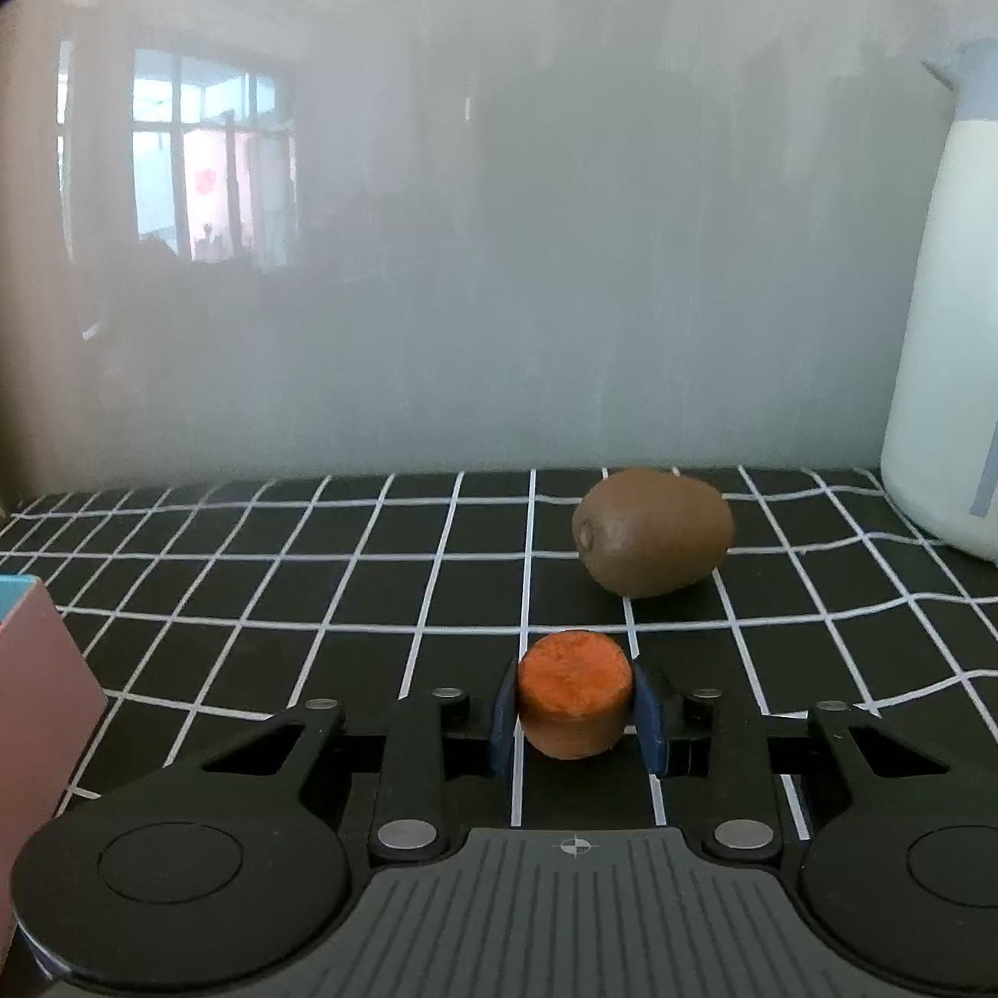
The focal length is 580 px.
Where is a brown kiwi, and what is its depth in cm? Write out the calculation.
Position in the image: (651, 531)
Edge pixels: (579, 553), (727, 504)
Size in the image = √((727 − 579)² + (553 − 504)²) = 156 px
Actual size ≈ 5.8 cm
Depth = focal length × actual size ÷ size in the image = 580 × 5.8 ÷ 156 = 21.6 cm
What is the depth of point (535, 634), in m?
0.20
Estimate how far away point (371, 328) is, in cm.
29.6
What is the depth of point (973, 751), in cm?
14.3
